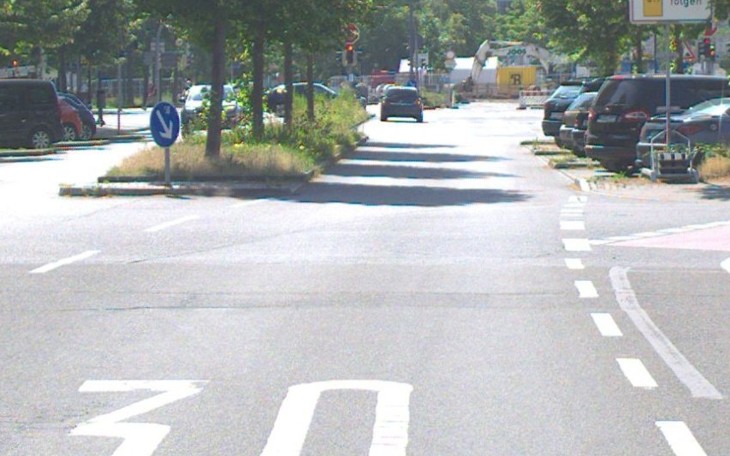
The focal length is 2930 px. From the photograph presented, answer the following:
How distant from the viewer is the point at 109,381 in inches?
577

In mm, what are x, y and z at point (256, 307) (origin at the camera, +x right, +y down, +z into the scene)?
(-723, 527, 19549)

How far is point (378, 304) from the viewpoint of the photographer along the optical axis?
19.7m

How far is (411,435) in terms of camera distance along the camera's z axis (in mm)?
12593

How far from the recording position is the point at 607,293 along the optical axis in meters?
20.5

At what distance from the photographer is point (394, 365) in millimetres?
15467

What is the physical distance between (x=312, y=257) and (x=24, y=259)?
7.87ft

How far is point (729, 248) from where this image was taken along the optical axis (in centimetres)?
2649

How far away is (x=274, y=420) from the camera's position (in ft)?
42.7

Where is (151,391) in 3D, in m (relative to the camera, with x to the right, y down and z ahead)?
(-1.04, 0.79, 14.31)

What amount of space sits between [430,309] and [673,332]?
2.13m

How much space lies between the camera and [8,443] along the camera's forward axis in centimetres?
1233

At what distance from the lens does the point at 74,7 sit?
7720cm

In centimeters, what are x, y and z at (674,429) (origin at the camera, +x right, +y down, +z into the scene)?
(135, 87, 1283)
